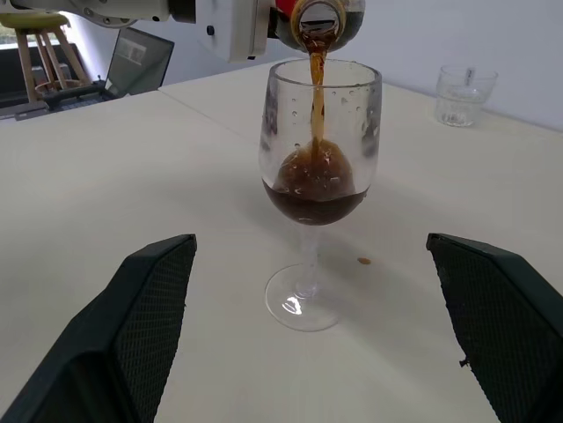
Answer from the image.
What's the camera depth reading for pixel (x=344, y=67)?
20.1 centimetres
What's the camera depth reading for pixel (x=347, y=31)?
18.9 centimetres
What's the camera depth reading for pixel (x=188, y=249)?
9.6 centimetres
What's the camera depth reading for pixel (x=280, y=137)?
19.9 centimetres
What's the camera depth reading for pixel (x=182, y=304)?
9.2 centimetres
